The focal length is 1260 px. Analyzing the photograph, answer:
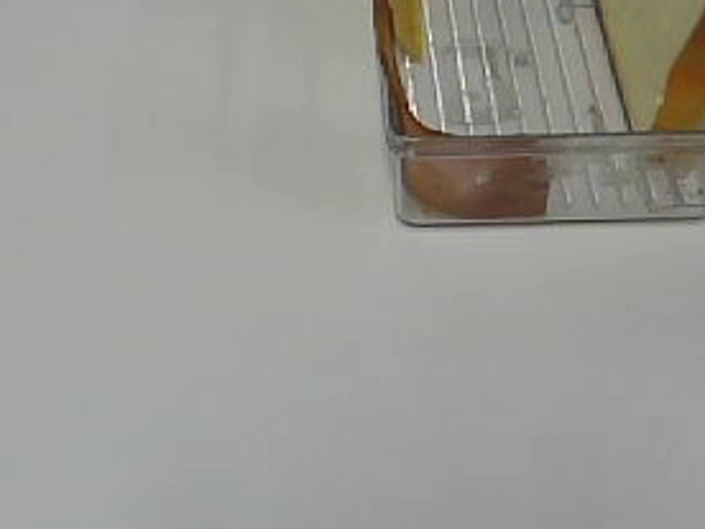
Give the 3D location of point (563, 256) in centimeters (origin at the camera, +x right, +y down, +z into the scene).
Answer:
(7.8, -0.3, 47.1)

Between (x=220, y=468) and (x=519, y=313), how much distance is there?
123 mm

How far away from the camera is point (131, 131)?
0.51m

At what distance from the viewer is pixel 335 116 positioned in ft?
1.69

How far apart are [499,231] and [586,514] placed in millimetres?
122

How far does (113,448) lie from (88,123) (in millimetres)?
157

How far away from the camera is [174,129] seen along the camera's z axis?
1.668 feet

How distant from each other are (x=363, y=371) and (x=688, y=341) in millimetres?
115

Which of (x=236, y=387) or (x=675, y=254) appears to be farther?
(x=675, y=254)

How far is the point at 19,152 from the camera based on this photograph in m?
0.50

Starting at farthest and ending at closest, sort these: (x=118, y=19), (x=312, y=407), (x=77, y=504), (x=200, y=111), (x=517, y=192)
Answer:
1. (x=118, y=19)
2. (x=200, y=111)
3. (x=517, y=192)
4. (x=312, y=407)
5. (x=77, y=504)

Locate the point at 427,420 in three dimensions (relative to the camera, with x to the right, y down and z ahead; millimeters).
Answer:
(25, 52, 420)

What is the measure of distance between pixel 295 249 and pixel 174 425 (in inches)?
3.48

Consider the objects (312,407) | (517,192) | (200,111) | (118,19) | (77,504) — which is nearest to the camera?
(77,504)

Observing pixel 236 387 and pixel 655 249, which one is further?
pixel 655 249

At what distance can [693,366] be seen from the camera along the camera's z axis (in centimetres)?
43.9

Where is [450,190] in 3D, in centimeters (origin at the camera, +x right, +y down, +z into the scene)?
(3.6, -2.7, 46.8)

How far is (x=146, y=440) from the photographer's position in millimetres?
410

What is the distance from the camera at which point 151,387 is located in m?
0.42

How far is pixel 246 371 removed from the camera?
430mm

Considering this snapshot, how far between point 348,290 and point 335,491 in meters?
0.08

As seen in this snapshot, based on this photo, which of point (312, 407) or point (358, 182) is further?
point (358, 182)

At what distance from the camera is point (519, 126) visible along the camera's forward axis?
0.52 metres
